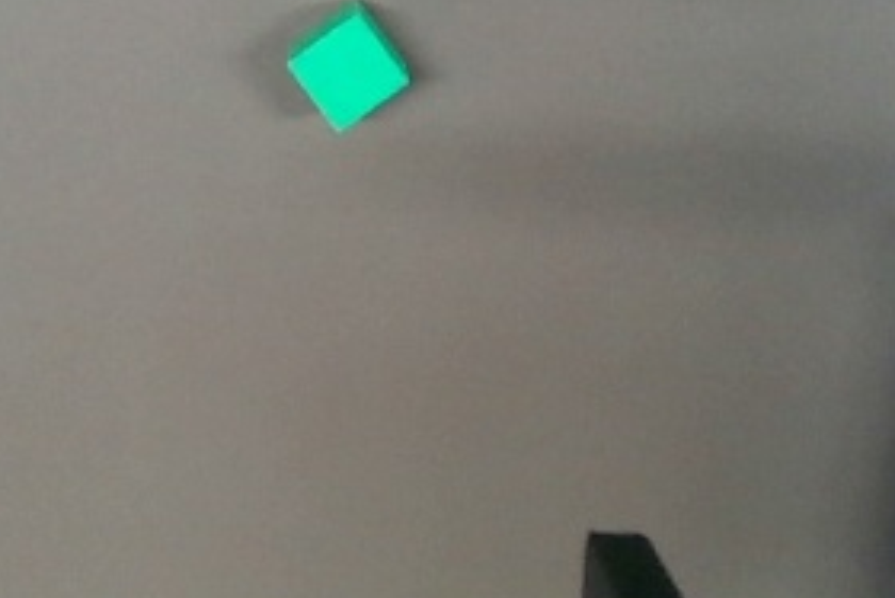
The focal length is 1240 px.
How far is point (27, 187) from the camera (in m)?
0.524
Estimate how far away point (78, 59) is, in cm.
50.7
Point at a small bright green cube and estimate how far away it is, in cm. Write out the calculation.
Position in the image: (346, 65)
Edges: (307, 95), (388, 38)
Apparent size = √((388 − 307)² + (95 − 38)²) = 99 px
Actual size ≈ 4.0 cm
Depth = focal length × actual size ÷ apparent size = 1240 × 4.0 ÷ 99 = 50.1 cm
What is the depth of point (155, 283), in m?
0.534
